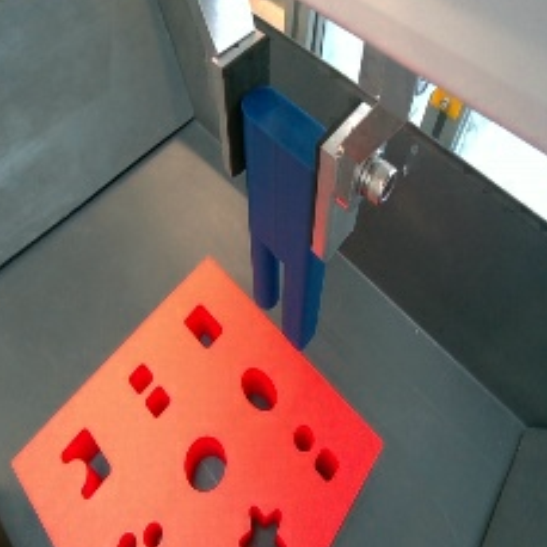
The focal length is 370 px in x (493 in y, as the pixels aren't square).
<question>camera distance: point (302, 182) less than the peg? True or false? Don't guess: give "skip" if it isn't shown.</question>
<answer>True</answer>
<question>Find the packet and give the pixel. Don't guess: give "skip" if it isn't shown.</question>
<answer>skip</answer>
